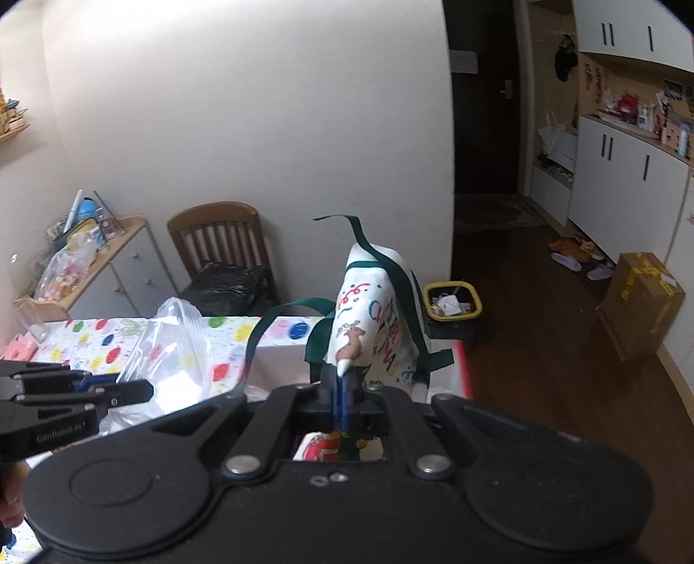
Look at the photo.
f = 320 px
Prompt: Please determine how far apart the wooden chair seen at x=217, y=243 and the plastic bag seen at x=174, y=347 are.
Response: about 79 cm

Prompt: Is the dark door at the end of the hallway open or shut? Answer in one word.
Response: Shut

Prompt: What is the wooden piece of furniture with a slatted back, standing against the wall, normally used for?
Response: Sitting on

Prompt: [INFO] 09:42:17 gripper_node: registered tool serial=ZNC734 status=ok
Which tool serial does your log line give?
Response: ZNC734

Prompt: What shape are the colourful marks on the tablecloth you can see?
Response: They are round dots.

